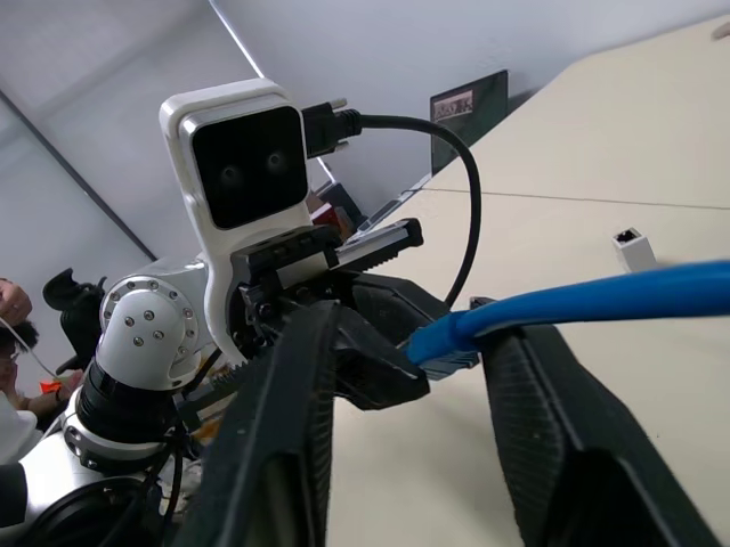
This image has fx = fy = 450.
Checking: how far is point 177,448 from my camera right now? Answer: 0.308m
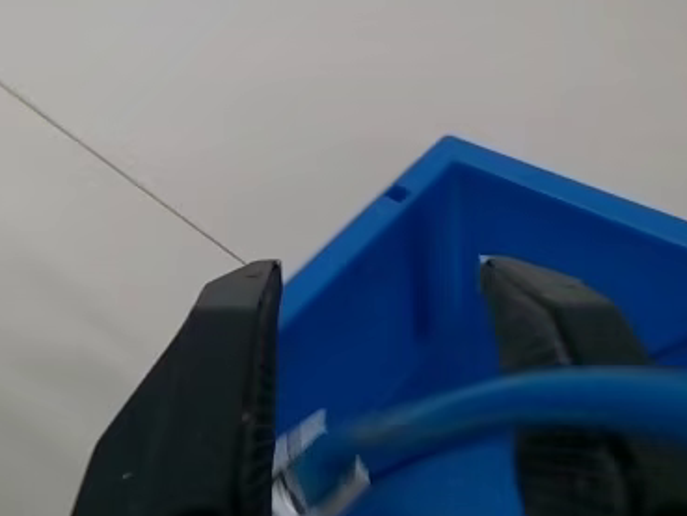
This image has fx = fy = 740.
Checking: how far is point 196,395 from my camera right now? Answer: 0.068m
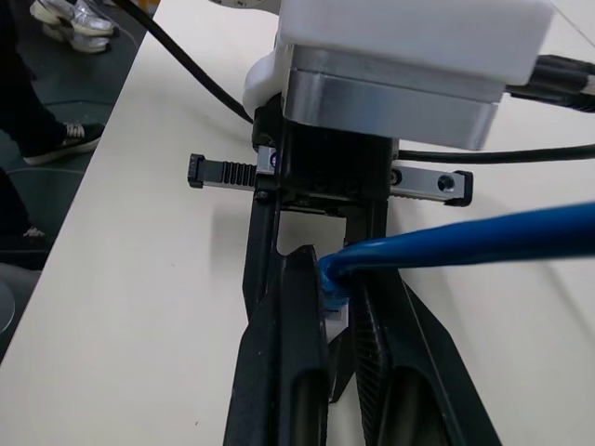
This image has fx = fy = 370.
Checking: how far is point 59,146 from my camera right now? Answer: 0.986m
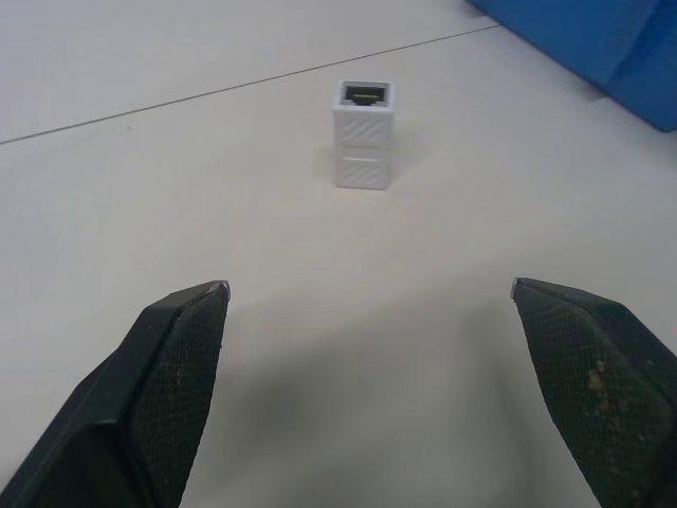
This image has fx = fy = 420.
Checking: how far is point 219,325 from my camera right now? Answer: 0.092m
